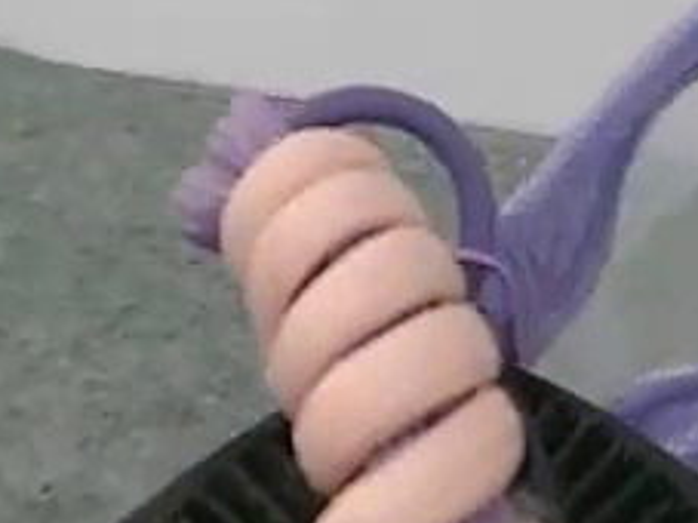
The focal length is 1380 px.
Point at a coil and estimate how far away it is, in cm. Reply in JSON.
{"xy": [404, 429], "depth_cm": 10.4}
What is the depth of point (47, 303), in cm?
43.1
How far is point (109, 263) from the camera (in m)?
0.450
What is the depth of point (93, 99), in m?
0.537
